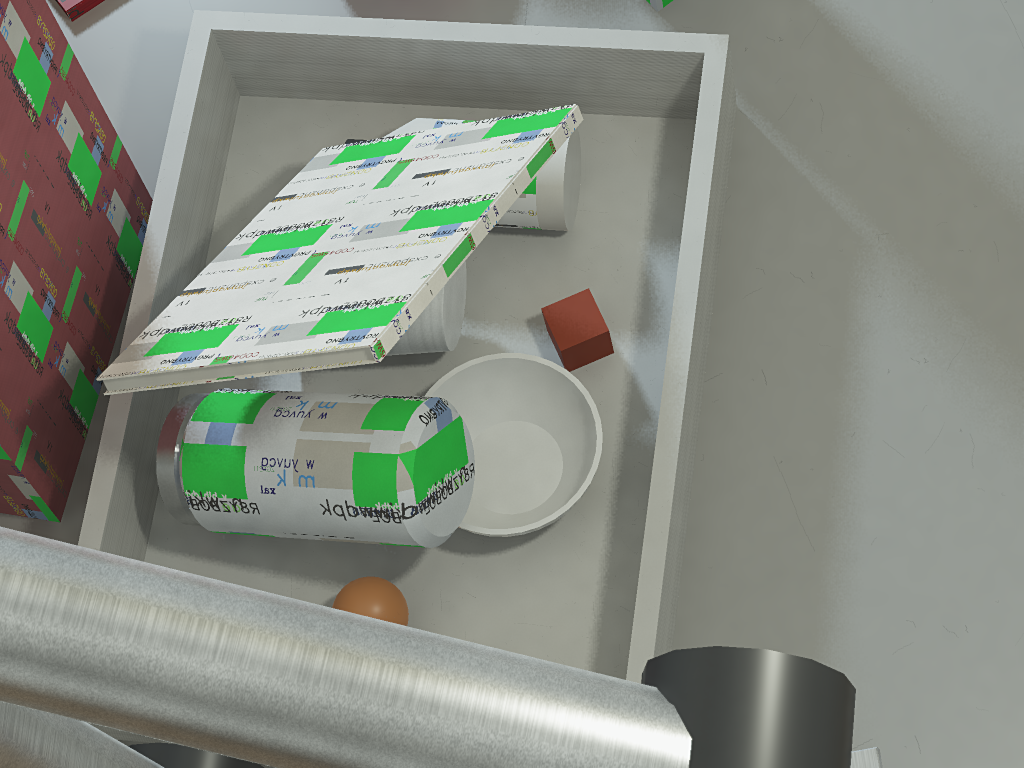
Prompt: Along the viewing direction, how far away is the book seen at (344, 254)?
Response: approximately 1.28 meters

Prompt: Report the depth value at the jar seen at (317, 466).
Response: approximately 1.30 meters

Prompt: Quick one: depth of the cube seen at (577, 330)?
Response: approximately 1.40 meters

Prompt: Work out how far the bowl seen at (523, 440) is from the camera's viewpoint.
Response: approximately 1.40 meters

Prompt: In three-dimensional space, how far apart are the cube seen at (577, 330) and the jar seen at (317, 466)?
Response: approximately 0.18 meters

